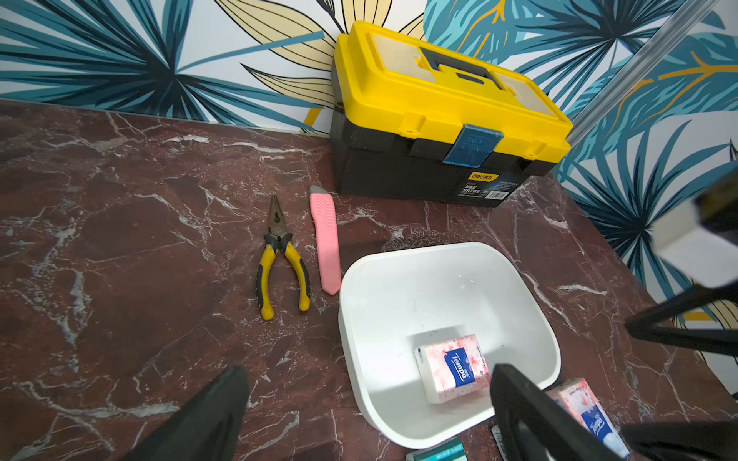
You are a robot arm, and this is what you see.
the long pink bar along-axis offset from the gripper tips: 239 millimetres.
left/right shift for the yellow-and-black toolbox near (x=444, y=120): 93 millimetres right.
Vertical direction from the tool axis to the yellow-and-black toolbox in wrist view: Up.
